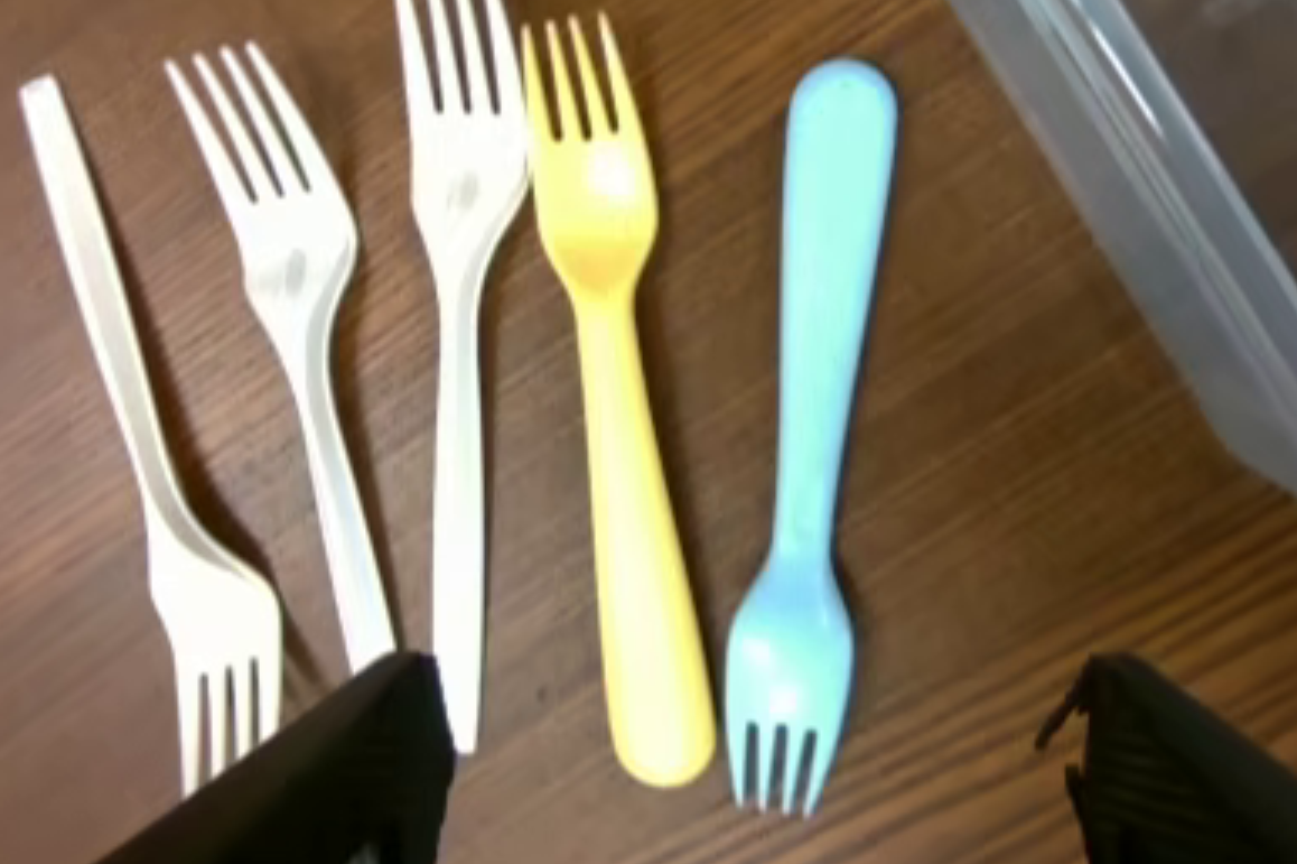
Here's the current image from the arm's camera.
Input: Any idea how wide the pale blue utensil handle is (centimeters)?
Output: 1.7
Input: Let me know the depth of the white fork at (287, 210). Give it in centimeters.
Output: 23.5
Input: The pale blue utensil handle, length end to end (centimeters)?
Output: 10.1
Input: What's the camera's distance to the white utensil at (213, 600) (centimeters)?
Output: 23.7
